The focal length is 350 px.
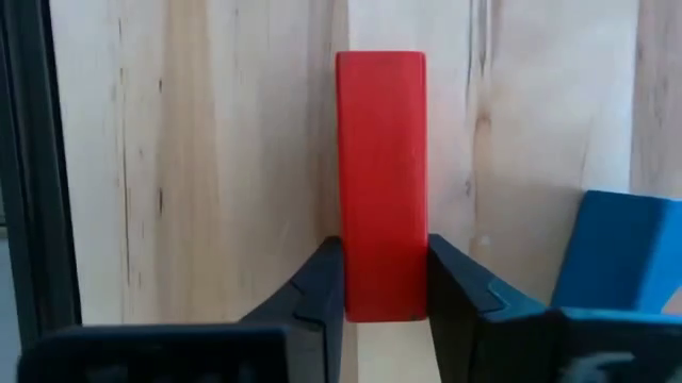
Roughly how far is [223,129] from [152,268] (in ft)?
0.171

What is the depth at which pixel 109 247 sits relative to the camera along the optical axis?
11.3 centimetres

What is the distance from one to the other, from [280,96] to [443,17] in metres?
0.054

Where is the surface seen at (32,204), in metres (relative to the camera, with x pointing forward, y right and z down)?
(0.112, -0.104, 0.004)

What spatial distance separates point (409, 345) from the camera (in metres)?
0.113

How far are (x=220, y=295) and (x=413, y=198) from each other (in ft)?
0.233

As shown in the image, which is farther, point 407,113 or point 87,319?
point 87,319

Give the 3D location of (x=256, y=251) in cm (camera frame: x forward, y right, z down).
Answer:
(11.1, -2.9, 1.9)

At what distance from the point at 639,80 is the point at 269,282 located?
129 millimetres

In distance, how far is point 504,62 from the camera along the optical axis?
10.2cm

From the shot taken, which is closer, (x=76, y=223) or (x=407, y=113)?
(x=407, y=113)

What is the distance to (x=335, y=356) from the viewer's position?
82 millimetres

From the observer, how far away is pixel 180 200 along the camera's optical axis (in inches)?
4.35

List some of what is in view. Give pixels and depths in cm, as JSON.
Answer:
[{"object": "blue block", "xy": [617, 264], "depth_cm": 9.2}, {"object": "red block", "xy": [380, 160], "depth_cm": 9.0}]

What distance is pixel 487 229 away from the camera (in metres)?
0.108

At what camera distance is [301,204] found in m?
0.109

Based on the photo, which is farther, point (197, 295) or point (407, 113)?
point (197, 295)

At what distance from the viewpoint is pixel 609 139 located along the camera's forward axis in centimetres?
10.4
